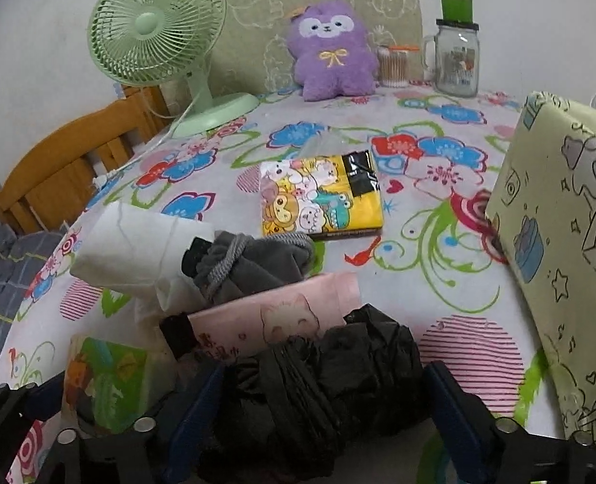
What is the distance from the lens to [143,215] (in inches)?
7.26

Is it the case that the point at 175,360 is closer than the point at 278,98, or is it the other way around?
the point at 175,360

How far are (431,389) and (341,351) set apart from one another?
0.118ft

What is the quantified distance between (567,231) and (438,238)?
0.302 ft

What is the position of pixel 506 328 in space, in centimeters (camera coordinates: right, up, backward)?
(10.5, -4.0, -11.8)

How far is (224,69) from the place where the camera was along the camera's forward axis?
1.785 ft

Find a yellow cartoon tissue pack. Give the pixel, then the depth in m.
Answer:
(321, 198), 0.178 m

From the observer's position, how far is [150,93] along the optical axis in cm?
53.1

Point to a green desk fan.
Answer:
[155, 39]

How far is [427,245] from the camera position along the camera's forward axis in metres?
0.171

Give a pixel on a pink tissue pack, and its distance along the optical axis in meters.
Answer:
(275, 323), 0.117 meters

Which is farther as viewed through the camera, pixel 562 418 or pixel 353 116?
pixel 353 116

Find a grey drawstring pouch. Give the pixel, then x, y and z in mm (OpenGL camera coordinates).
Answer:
(251, 265), at (-22, -11, -139)

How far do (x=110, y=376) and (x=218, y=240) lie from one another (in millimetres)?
87

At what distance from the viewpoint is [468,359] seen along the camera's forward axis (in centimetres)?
11.2

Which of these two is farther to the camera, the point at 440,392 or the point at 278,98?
the point at 278,98

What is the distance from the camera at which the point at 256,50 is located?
51.5 cm

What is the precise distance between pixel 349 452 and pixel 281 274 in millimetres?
85

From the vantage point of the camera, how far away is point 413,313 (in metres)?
0.138

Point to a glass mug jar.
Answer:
[458, 63]

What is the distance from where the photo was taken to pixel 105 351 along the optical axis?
117 millimetres

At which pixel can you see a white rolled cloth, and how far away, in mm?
[136, 246], 155 mm

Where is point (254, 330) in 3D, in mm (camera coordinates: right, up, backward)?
(-18, -36, -117)
